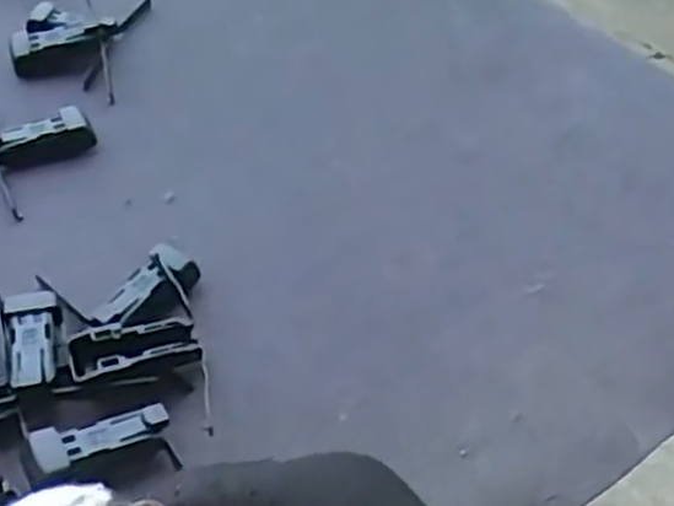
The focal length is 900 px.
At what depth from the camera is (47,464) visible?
0.981 ft

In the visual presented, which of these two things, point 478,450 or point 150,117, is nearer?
point 478,450

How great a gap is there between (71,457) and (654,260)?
0.857 feet

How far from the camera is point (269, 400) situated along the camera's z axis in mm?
346

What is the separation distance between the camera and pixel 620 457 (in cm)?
33.5

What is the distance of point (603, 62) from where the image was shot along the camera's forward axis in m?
0.498

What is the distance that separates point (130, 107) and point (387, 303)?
17.9 cm

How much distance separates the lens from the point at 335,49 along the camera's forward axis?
1.656ft

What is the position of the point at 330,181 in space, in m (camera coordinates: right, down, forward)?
(-0.003, -0.035, 0.433)

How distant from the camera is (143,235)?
40.2 cm

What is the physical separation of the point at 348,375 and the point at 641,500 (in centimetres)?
66.0

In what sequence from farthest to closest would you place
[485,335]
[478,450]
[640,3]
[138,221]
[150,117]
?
[640,3], [150,117], [138,221], [485,335], [478,450]

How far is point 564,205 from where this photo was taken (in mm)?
425

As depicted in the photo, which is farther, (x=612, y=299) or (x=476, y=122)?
(x=476, y=122)

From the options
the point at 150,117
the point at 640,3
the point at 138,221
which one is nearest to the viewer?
the point at 138,221

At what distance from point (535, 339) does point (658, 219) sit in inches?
3.86

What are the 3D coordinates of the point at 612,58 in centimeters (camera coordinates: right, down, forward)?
(15.6, -11.1, 50.4)

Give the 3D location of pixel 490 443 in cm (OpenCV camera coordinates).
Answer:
(5.8, 7.2, 33.4)

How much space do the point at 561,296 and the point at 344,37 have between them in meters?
0.211

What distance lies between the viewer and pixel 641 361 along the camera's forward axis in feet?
1.197

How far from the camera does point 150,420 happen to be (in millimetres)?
321

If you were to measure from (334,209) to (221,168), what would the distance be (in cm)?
6.0

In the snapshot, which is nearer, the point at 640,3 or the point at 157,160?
the point at 157,160
